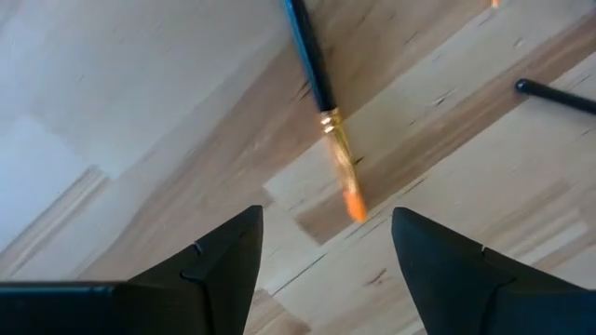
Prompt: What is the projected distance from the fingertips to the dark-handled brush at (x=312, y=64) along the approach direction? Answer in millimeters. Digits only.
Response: 26

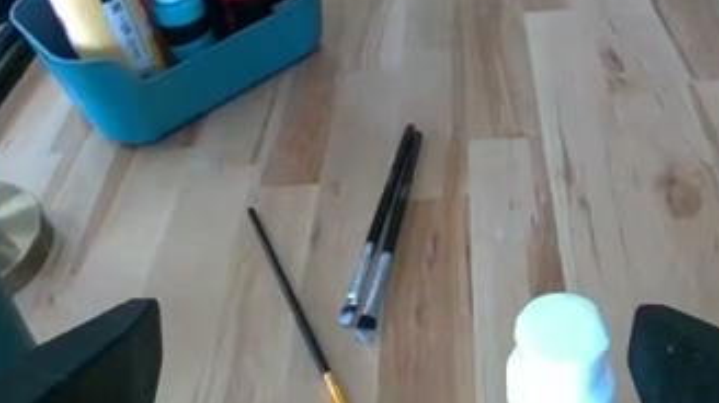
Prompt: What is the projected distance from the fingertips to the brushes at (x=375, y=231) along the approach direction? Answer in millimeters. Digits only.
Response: 265

